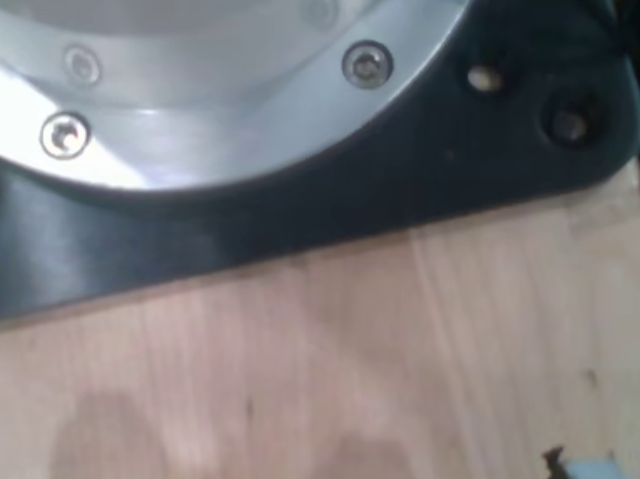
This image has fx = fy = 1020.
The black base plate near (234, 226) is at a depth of 185 mm.
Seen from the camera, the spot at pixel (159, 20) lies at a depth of 149 mm.
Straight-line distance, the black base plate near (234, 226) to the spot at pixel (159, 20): 47 mm.
